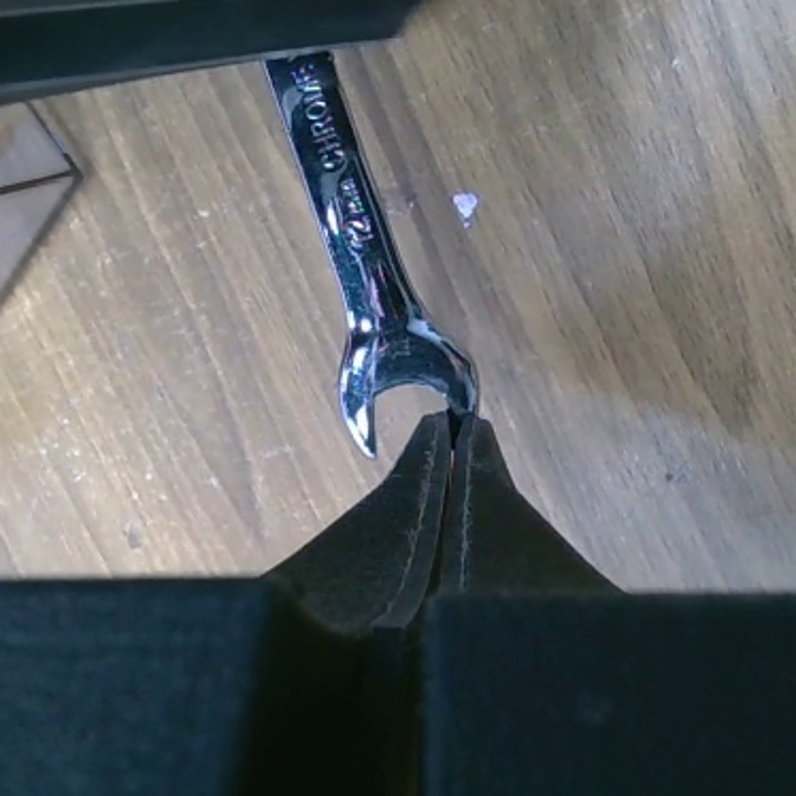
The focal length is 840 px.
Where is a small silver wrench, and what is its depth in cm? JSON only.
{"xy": [396, 350], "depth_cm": 14.6}
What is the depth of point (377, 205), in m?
0.147
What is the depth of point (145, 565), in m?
0.254
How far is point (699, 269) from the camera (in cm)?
14.1
